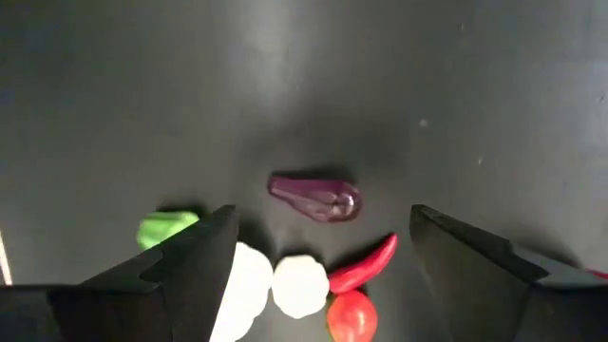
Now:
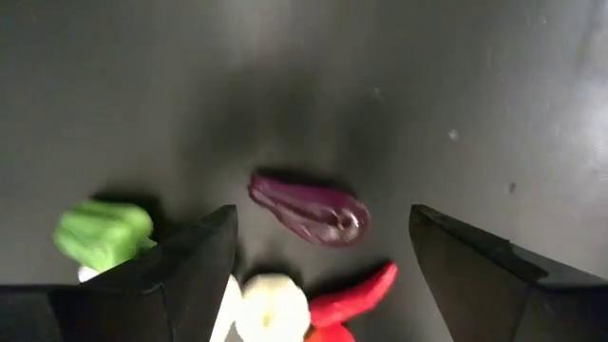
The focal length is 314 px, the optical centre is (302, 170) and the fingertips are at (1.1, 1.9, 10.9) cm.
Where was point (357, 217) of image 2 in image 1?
[352, 196]
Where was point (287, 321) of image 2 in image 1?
[310, 291]
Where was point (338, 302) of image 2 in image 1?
[351, 271]
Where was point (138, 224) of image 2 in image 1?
[191, 223]
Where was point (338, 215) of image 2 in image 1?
[338, 198]
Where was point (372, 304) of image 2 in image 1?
[379, 270]
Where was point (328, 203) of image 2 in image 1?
[329, 190]
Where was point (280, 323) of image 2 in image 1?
[305, 293]
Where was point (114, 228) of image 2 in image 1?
[174, 226]
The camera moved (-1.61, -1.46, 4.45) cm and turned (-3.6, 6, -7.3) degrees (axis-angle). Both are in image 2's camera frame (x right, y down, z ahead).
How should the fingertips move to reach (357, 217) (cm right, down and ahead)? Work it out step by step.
Match in image 1: (352, 196)
Lens distortion: small
Without the rotation = (352, 196) rotated by (3.6, -6, 7.3) degrees = (316, 180)
Shift in x = 316 - 357 = -41 px
Pixels from centre = 316 - 302 = 14 px
Depth = (focal length · move right - pixels from centre · move ahead) / shift = (314 · (-1.61) - 14 · 4.45) / (-41) = (-505.54 - 62.3) / (-41) = -567.84 / (-41) = 13.8 cm
Right of the camera = (x - centre x) · depth / focal length = (357 - 302) · 13.8 / 314 = 2.4 cm
Down from the camera = (y - centre y) · depth / focal length = (217 - 170) · 13.8 / 314 = 2.1 cm
Offset = (right, down, depth) - fingertips = (2.4, 2.1, 13.8) - (1.1, 1.9, 10.9) = (1.3, 0.2, 2.9) cm
Between the fingers? no
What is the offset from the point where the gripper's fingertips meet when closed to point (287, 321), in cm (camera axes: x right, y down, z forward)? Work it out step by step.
Match in image 1: (310, 291)
Lens distortion: small
Without the rotation = (310, 291) rotated by (3.6, -6, 7.3) degrees = (263, 267)
Shift in y = 267 - 321 = -54 px
Pixels from centre = 267 - 170 = 97 px
Depth = (focal length · move down - pixels from centre · move ahead) / shift = (314 · (-1.46) - 97 · 4.45) / (-54) = (-458.44 - 431.65) / (-54) = -890.09 / (-54) = 16.5 cm
Right of the camera = (x - centre x) · depth / focal length = (287 - 302) · 16.5 / 314 = -0.8 cm
Down from the camera = (y - centre y) · depth / focal length = (321 - 170) · 16.5 / 314 = 7.9 cm
Offset = (right, down, depth) - fingertips = (-0.8, 7.9, 16.5) - (1.1, 1.9, 10.9) = (-1.9, 6.0, 5.6) cm
Between the fingers? no
